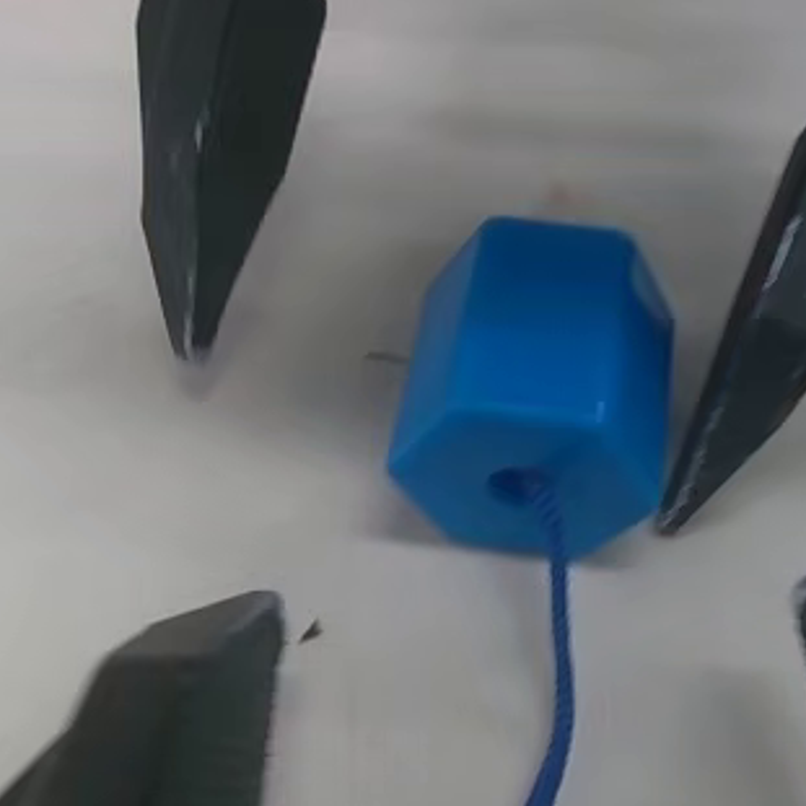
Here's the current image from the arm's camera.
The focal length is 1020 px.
### Give your best guess for how wide the small blue plastic block at [540, 364] is.
A. 0.008 m
B. 0.031 m
C. 0.016 m
B

### the depth at the small blue plastic block at [540, 364]?
A. 0.235 m
B. 0.113 m
C. 1.016 m
D. 0.489 m
B

